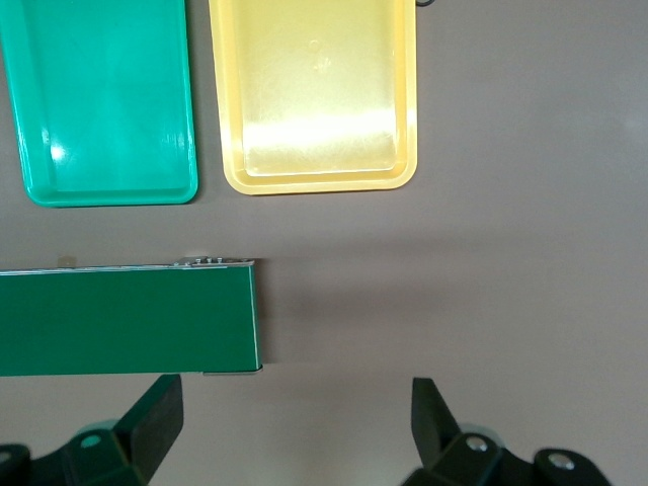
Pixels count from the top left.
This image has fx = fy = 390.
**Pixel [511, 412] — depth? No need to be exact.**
Around 61 centimeters.

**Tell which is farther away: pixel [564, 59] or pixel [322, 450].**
Pixel [322, 450].

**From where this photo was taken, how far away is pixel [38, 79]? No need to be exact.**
Around 55 centimeters.

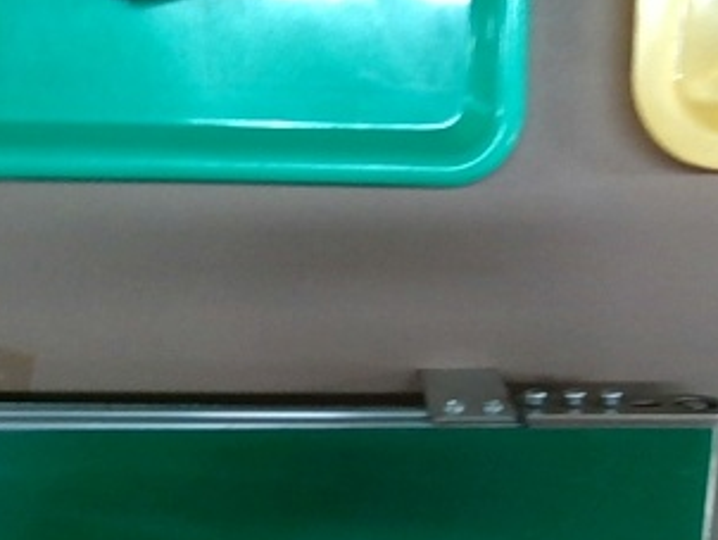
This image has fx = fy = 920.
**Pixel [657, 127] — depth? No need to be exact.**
Around 35 centimeters.

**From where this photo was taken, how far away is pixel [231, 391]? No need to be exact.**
Around 41 centimeters.

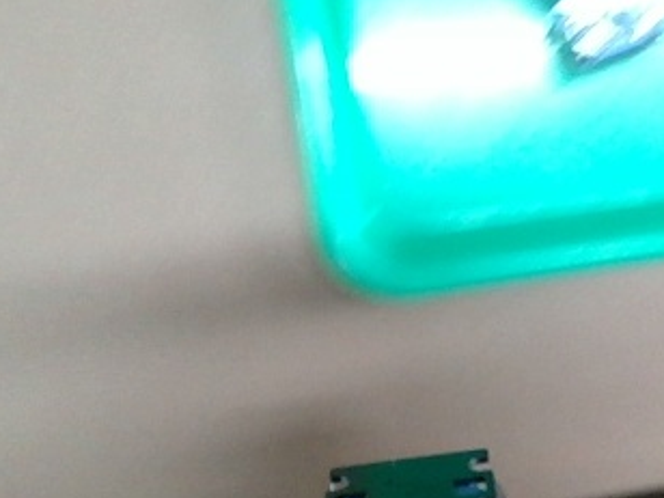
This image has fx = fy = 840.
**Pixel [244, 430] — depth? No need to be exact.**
Around 32 centimeters.

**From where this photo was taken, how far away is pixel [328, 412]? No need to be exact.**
Around 32 centimeters.

